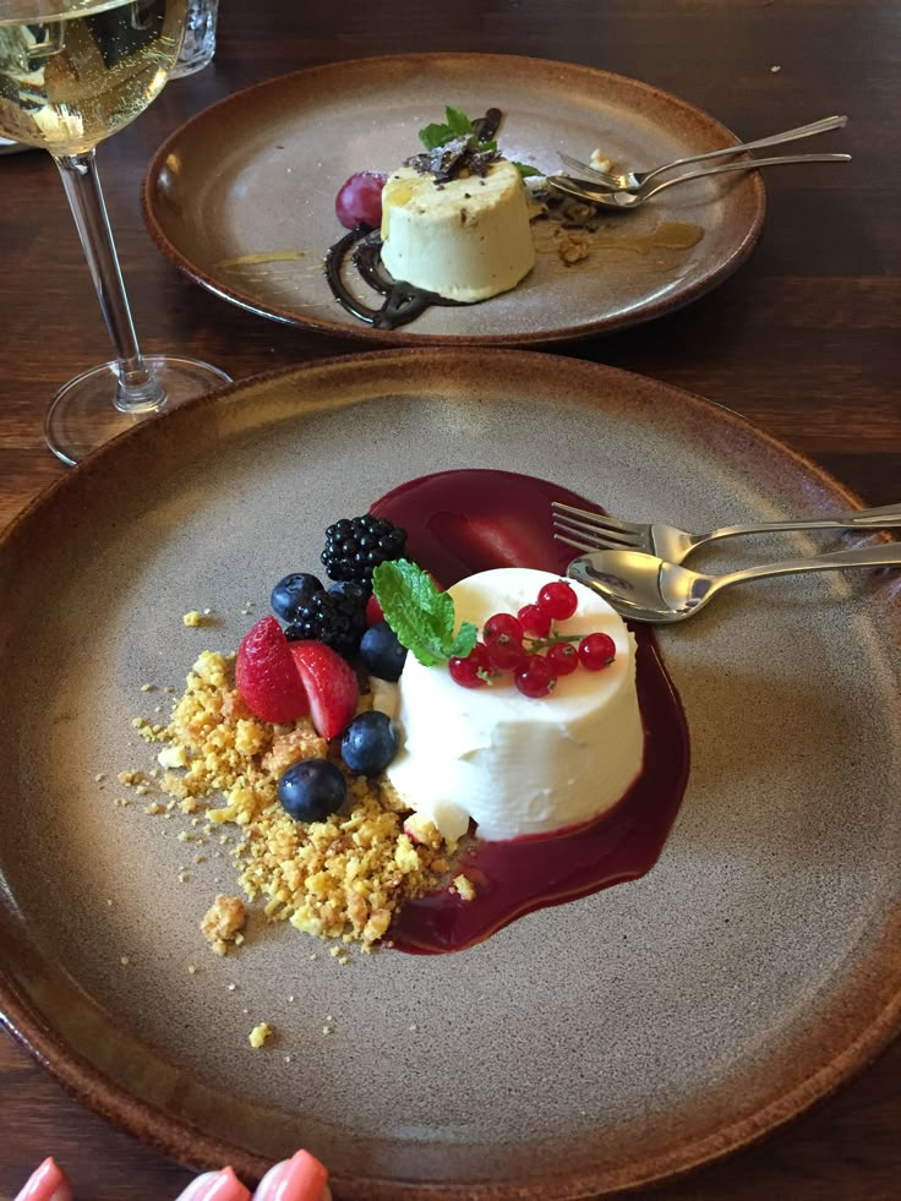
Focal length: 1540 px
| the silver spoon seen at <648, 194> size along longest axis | 131 millimetres. |
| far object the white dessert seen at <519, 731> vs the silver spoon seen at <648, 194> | The silver spoon. |
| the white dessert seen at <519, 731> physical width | 77 millimetres. |
